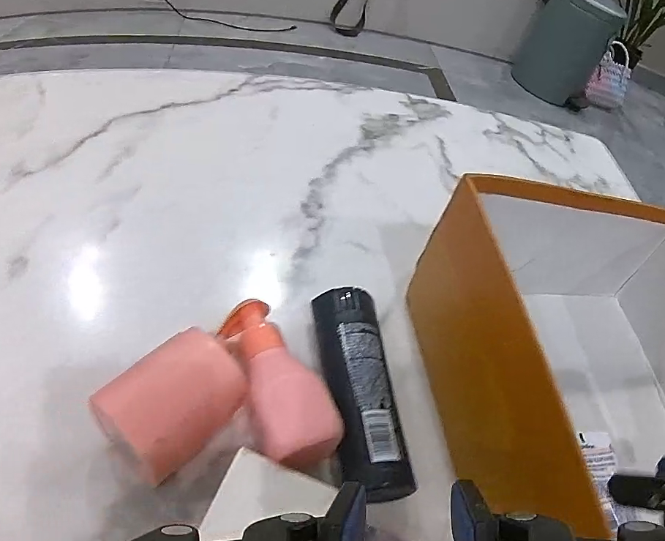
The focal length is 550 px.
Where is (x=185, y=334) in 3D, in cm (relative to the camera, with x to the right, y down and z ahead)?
(-7.9, 3.2, 28.5)

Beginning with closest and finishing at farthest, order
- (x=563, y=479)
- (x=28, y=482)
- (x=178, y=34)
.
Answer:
(x=563, y=479) → (x=28, y=482) → (x=178, y=34)

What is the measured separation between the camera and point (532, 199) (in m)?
0.342

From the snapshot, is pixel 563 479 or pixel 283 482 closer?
pixel 563 479

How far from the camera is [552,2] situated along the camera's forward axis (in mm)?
1514

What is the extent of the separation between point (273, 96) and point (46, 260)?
28.9 cm

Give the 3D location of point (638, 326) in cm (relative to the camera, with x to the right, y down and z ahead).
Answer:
(26.5, 4.2, 42.2)

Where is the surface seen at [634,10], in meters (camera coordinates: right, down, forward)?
(1.078, -1.049, 1.686)

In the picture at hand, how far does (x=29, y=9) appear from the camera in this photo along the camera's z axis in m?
1.411

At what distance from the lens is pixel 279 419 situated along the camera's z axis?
272 millimetres

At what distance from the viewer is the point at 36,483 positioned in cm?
25.9

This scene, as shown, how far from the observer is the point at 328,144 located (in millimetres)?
507

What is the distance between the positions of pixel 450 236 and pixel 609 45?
5.313ft

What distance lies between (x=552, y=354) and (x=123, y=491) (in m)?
0.317

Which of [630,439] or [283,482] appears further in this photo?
[630,439]

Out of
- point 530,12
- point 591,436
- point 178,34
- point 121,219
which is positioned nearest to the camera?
point 591,436

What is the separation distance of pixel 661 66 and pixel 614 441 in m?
2.433

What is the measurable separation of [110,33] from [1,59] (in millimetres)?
328

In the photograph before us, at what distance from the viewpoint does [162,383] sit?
0.854 ft

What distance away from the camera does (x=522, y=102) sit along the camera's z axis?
5.333ft

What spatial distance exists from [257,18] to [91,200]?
1407 mm

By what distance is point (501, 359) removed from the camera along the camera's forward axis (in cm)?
26.8

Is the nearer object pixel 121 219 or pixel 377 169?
pixel 121 219
